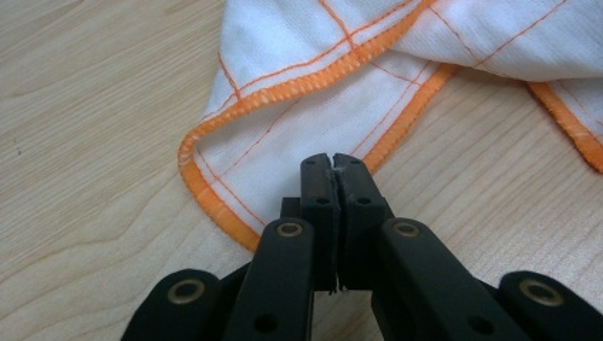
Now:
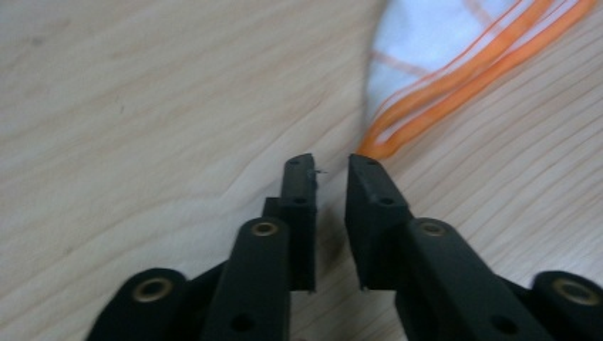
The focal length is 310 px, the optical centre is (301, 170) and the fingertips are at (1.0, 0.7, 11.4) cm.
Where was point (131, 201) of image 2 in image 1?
[22, 253]
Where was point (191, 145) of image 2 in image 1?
[90, 186]
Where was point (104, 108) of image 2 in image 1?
[0, 153]
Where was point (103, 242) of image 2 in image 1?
out of view
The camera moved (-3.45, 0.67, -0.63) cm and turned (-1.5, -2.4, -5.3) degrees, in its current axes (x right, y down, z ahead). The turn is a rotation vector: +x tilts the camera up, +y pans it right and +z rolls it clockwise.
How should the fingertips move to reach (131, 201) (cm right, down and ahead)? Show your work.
Match in image 1: (22, 253)
Lens distortion: small
With the camera's turn undone = (22, 253) rotated by (1.5, 2.4, 5.3) degrees = (40, 217)
Shift in x = 40 − 131 = -91 px
Pixels from centre = 40 − 301 = -261 px
Depth = (focal length × move right − pixels from centre × move ahead) / shift = (310 × (-3.45) − (-261) × (-0.63)) / (-91) = (-1069.5 − 164.43) / (-91) = -1233.93 / (-91) = 13.6 cm
Right of the camera = (x − centre x) × depth / focal length = (131 − 301) × 13.6 / 310 = -7.5 cm
Down from the camera = (y − centre y) × depth / focal length = (201 − 170) × 13.6 / 310 = 1.4 cm
From the fingertips = (right, down, depth) − fingertips = (-7.5, 1.4, 13.6) − (1.0, 0.7, 11.4) = (-8.5, 0.7, 2.2) cm
If I closed now, would that point be between the fingertips? no
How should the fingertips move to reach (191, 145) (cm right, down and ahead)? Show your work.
Match in image 1: (90, 186)
Lens distortion: small
With the camera's turn undone = (90, 186) rotated by (1.5, 2.4, 5.3) degrees = (108, 159)
Shift in x = 108 − 191 = -83 px
Pixels from centre = 108 − 301 = -193 px
Depth = (focal length × move right − pixels from centre × move ahead) / shift = (310 × (-3.45) − (-193) × (-0.63)) / (-83) = (-1069.5 − 121.59) / (-83) = -1191.09 / (-83) = 14.4 cm
Right of the camera = (x − centre x) × depth / focal length = (191 − 301) × 14.4 / 310 = -5.1 cm
Down from the camera = (y − centre y) × depth / focal length = (145 − 170) × 14.4 / 310 = -1.2 cm
From the fingertips = (right, down, depth) − fingertips = (-5.1, -1.2, 14.4) − (1.0, 0.7, 11.4) = (-6.1, -1.9, 3.0) cm
If I closed now, would that point be between the fingertips? no
